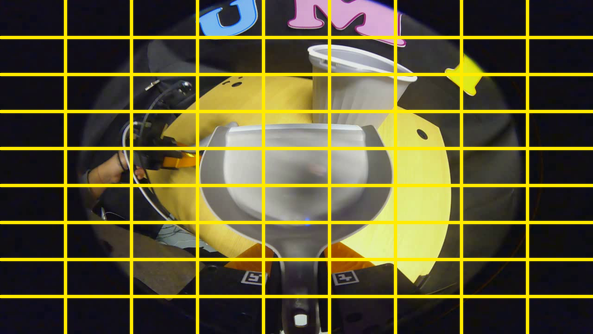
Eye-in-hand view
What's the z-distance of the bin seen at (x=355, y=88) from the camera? about 19.5 cm
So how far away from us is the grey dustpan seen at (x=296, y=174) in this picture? about 16.0 cm
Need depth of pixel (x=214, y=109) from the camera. about 47.7 cm
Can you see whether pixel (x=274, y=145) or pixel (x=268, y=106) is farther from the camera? pixel (x=268, y=106)
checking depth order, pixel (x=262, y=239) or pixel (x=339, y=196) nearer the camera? pixel (x=262, y=239)
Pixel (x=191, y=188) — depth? about 32.7 cm
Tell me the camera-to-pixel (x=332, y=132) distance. about 16.6 cm
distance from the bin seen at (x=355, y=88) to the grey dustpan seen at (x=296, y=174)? about 18.8 cm
